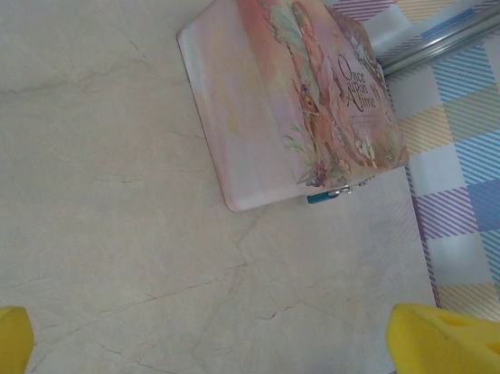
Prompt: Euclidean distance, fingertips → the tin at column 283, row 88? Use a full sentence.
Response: The tin sits 19.7 centimetres from the gripper's fingertips.

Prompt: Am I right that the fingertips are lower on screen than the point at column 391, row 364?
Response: No.

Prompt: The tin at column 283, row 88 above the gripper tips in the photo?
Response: Yes.

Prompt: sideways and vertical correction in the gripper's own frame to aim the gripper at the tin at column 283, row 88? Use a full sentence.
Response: Move 5.5 centimetres right and 2.7 centimetres up.

